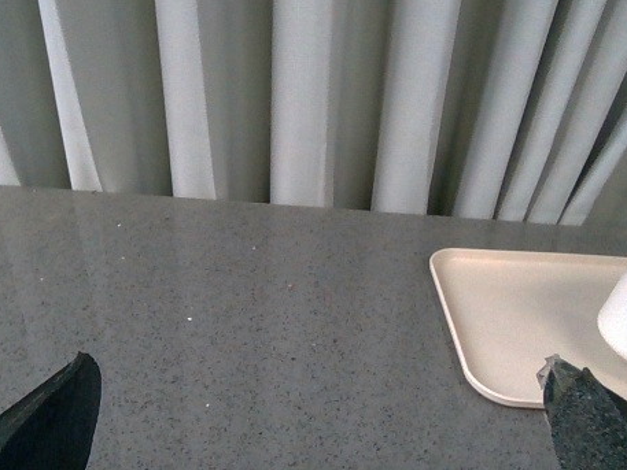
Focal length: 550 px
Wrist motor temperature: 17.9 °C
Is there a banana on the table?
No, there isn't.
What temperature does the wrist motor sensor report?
17.9 °C
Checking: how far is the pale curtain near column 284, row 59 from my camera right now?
Roughly 24.1 inches.
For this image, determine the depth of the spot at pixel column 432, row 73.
Around 24.3 inches.
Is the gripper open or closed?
Open.
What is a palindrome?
A palindrome is a word or phrase that reads the same forwards and backwards, such as "level".
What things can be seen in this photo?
A curtain, a speckled table, a pale tray, a white object and dark gripper fingers.
